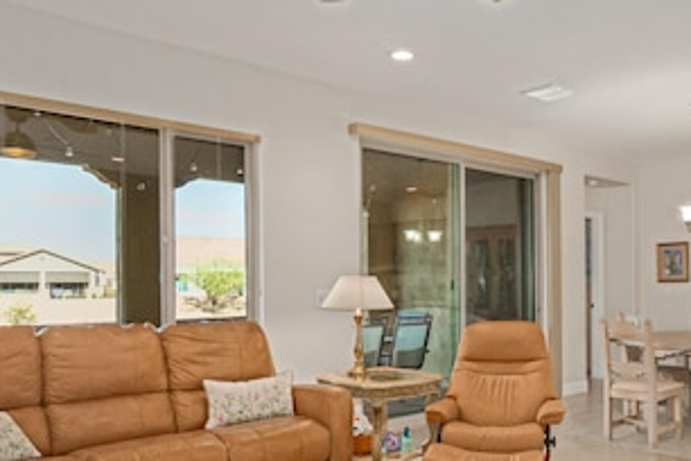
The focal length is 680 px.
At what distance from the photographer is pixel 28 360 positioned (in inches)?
140

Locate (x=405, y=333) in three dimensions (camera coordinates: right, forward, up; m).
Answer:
(0.54, 5.87, -0.90)

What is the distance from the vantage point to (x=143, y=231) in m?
4.60

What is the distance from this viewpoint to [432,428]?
3615 mm

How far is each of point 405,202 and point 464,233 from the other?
704 mm

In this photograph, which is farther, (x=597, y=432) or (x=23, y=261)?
(x=597, y=432)

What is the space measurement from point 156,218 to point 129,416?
4.74 ft

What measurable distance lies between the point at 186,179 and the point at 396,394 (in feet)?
6.51

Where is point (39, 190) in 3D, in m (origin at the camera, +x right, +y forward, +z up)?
(-1.71, 4.35, 0.21)

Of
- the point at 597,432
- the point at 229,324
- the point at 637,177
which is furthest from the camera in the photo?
the point at 637,177

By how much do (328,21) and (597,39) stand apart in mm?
1610

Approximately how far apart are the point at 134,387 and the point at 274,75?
95.0 inches

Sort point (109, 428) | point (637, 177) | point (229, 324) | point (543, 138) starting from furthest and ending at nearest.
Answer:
point (637, 177)
point (543, 138)
point (229, 324)
point (109, 428)

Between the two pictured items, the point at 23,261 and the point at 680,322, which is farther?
the point at 680,322

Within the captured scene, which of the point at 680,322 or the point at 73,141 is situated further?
the point at 680,322

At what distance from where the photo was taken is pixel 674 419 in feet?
17.0

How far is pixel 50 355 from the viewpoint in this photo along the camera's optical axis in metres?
3.61

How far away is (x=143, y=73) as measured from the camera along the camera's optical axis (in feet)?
15.0

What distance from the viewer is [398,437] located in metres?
4.45

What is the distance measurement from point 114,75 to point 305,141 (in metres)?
1.32

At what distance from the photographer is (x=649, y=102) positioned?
17.5 ft

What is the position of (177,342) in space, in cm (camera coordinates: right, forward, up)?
(-89, 394, -63)

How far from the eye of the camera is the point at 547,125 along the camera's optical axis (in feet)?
20.7
